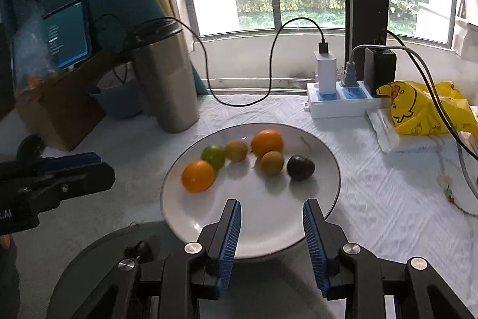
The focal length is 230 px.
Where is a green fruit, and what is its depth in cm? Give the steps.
Pixel: (213, 154)
Opposite edges: (205, 148), (224, 163)
Size in the image = sqrt((224 - 205)**2 + (163 - 148)**2) = 24 px
Actual size ~ 2.8 cm
Distance = focal length * actual size / size in the image = 230 * 2.8 / 24 = 26.8 cm
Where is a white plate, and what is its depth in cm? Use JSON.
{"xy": [271, 201], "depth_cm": 21.9}
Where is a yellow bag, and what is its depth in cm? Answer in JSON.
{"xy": [415, 116], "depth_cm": 22.8}
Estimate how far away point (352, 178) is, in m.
0.235
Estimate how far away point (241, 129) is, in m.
0.284
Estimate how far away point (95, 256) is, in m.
0.175
